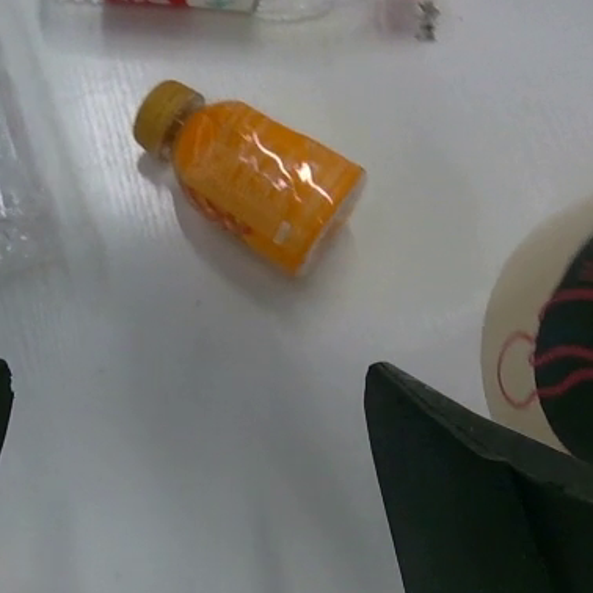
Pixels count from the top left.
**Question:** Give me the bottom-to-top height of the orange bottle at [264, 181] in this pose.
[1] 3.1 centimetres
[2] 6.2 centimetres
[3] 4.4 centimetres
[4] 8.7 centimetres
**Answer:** [2]

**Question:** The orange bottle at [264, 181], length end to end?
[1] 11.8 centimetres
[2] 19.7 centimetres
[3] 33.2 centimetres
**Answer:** [1]

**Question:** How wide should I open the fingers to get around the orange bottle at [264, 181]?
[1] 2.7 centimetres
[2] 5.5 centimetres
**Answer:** [2]

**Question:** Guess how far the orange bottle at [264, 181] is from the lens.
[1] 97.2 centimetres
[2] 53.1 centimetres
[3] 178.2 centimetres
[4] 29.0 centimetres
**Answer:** [4]

